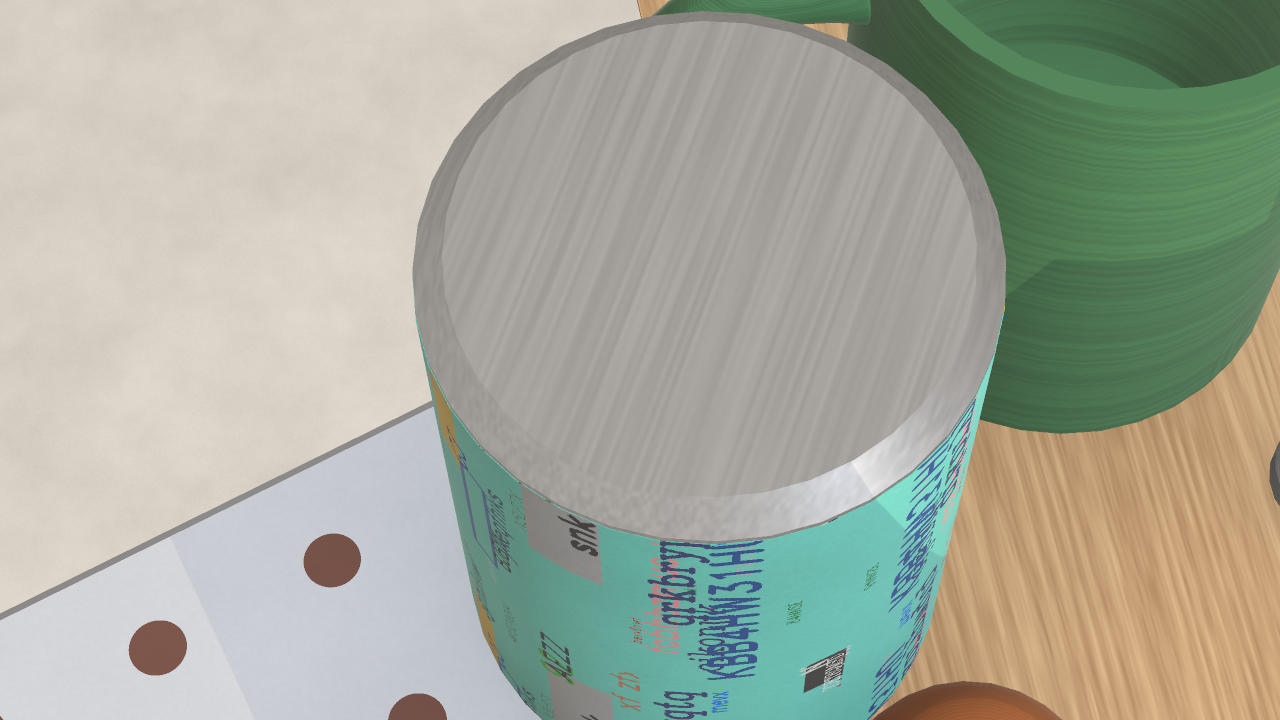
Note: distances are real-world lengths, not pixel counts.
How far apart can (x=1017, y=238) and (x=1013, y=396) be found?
0.169 ft

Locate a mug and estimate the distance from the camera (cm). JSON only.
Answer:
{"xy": [1100, 181], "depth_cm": 36.8}

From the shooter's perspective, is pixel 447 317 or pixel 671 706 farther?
pixel 671 706

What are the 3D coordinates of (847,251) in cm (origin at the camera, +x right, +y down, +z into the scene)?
(2.6, -1.3, 33.6)

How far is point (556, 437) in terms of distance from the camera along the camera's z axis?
1.068 ft

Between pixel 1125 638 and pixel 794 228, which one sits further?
pixel 1125 638

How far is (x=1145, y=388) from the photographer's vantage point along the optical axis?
0.43 metres

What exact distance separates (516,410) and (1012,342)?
11.6cm

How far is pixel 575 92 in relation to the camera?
346 millimetres

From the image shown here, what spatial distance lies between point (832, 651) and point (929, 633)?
0.06 metres

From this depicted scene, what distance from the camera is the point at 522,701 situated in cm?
42.8

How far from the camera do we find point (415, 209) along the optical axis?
132.4 centimetres

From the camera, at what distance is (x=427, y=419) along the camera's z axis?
1.473 feet

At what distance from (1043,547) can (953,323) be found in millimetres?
114

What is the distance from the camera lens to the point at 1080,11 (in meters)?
0.46

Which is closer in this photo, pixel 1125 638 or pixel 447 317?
pixel 447 317

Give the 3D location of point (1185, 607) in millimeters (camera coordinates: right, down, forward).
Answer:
(86, 39, 431)

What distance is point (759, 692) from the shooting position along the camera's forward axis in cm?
37.8
